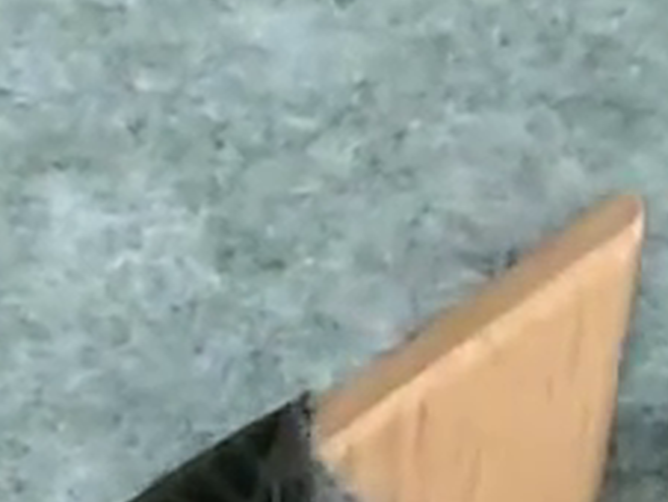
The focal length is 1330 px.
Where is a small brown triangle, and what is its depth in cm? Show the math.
Position in the image: (471, 438)
Edges: (329, 394), (606, 439)
Span in pixels = √((606 - 329)² + (439 - 394)²) = 281 px
Actual span ≈ 2.4 cm
Depth = focal length × actual span / span in pixels = 1330 × 2.4 / 281 = 11.4 cm
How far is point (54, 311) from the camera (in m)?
0.113
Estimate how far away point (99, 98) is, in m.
0.104
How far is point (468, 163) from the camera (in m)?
0.107
